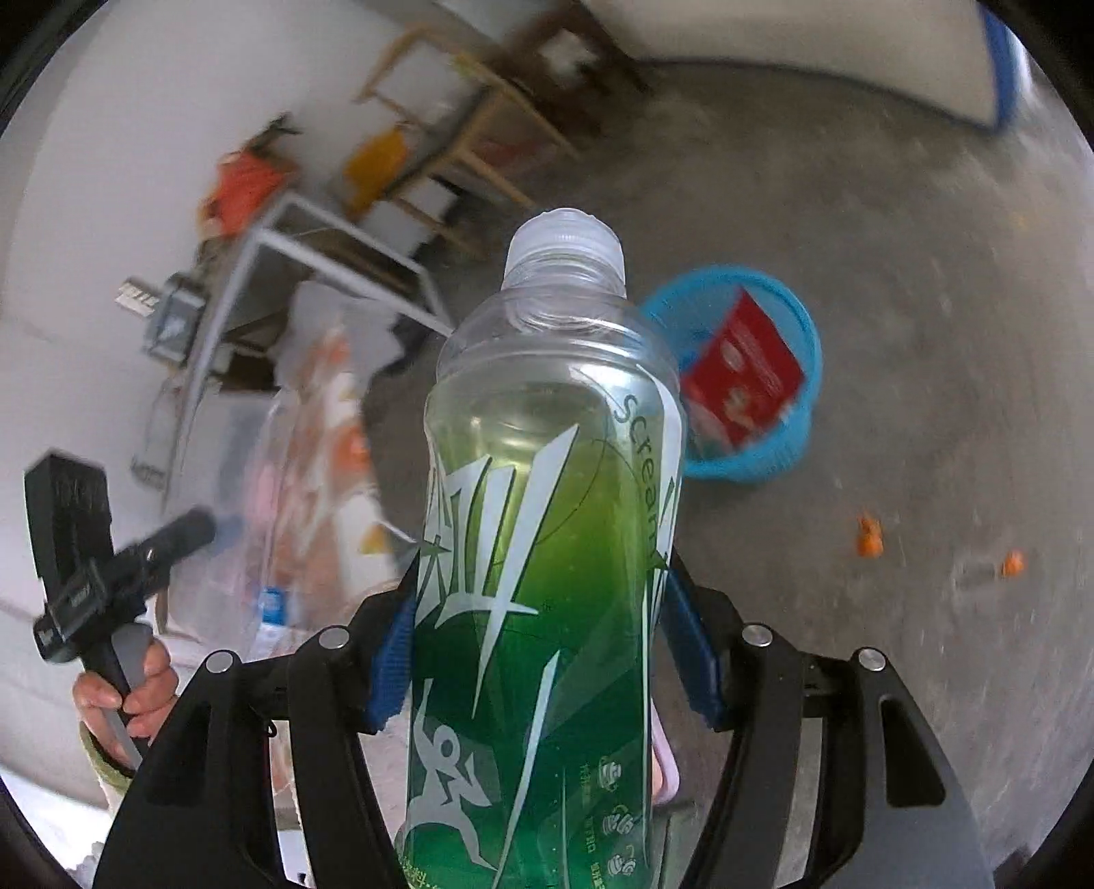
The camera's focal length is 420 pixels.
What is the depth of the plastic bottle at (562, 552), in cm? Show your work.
True span ≈ 5.7 cm
Edges: (422, 544), (667, 559)
Span in pixels = √((667 - 422)² + (559 - 544)²) = 245 px
Distance = focal length · true span / span in pixels = 420 · 5.7 / 245 = 9.8 cm
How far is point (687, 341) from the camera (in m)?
0.524
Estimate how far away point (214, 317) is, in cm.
85.5
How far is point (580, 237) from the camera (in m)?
0.119
